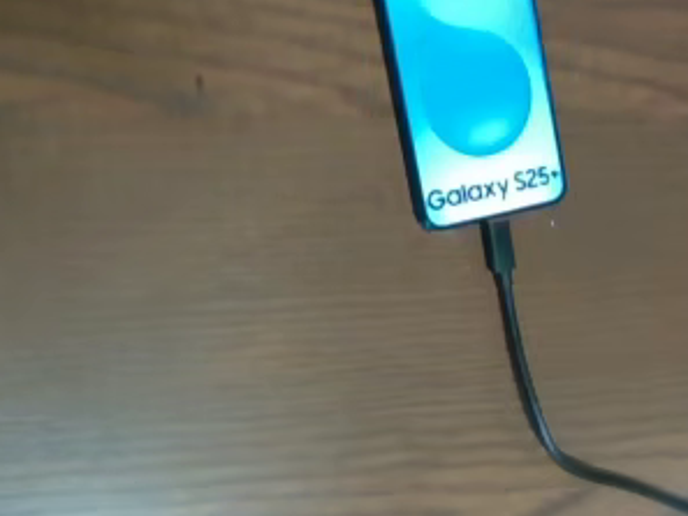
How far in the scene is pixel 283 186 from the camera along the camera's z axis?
1.041 ft

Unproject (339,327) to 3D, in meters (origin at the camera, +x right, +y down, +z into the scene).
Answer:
(-0.003, 0.030, 0.326)

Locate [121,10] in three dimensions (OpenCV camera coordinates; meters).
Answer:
(-0.087, -0.097, 0.291)

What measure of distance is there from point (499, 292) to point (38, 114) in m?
0.216

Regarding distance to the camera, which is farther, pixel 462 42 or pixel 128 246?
pixel 462 42

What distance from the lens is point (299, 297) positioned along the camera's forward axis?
319 millimetres

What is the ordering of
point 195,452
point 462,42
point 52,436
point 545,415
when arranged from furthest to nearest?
point 545,415 → point 462,42 → point 195,452 → point 52,436

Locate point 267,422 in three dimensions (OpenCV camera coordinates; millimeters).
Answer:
(-32, 69, 311)

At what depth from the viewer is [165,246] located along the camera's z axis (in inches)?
11.60

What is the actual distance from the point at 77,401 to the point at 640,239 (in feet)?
0.920

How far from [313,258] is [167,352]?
2.91 inches

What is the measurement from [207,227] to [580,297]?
18.6 centimetres

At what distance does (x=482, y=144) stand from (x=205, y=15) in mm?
133

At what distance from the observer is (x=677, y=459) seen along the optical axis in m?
0.405

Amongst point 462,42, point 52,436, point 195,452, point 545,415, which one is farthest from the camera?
point 545,415

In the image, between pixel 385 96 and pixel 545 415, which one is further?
pixel 545 415

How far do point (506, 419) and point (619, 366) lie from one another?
2.70 inches

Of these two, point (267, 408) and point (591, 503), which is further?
point (591, 503)

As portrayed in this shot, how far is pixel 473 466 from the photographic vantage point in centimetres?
35.4

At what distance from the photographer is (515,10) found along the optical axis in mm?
360

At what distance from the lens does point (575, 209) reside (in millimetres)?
382

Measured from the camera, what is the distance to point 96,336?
28.1 centimetres

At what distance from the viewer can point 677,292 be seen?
1.337ft
